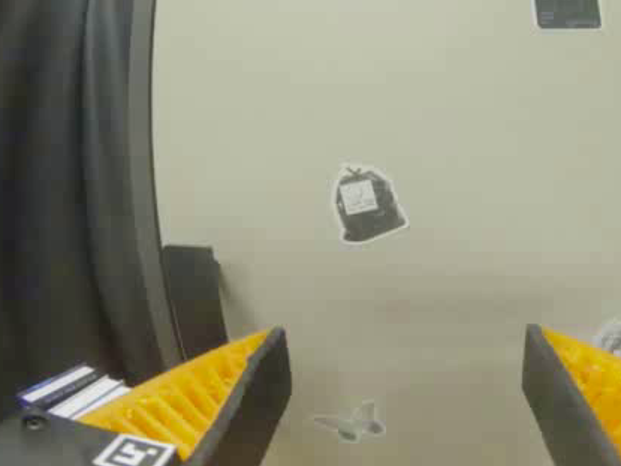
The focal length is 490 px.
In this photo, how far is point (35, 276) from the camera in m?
0.81

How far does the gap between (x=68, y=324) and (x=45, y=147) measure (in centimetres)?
38.8

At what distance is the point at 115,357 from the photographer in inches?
40.26

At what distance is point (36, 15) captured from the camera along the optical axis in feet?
2.52

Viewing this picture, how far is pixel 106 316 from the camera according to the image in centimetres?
101.6

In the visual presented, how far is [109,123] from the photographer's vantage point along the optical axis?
0.93 m

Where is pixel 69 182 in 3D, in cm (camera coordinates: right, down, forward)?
(-50.1, -9.1, 92.4)

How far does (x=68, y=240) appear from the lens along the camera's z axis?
917mm

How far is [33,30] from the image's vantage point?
0.77m

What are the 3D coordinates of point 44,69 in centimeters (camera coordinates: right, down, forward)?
(-54.6, -32.2, 81.9)

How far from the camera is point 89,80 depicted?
92.9 centimetres

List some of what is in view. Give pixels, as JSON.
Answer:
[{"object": "dark handle", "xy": [192, 297]}, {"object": "shoe cabinet door", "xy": [425, 180]}]
